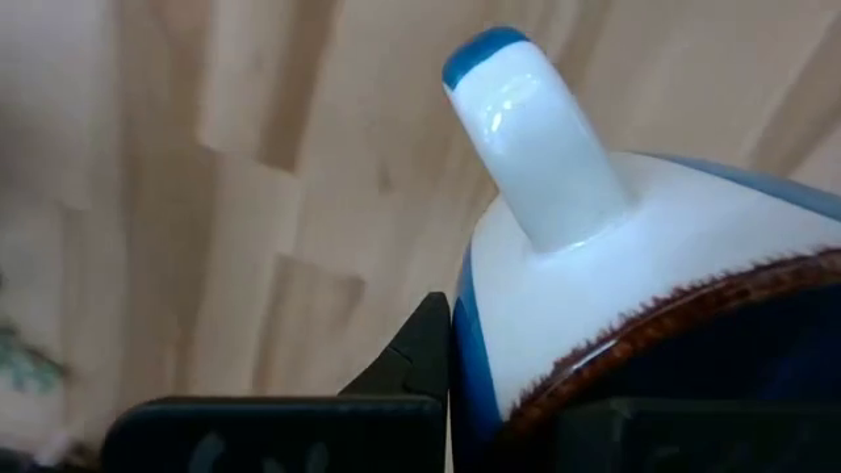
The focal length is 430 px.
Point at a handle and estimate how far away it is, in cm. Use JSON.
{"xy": [526, 145], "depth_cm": 6.1}
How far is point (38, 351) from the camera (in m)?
0.224
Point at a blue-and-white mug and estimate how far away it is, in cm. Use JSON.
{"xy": [631, 263], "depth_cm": 5.7}
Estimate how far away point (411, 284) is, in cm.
20.7
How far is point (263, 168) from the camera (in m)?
0.185
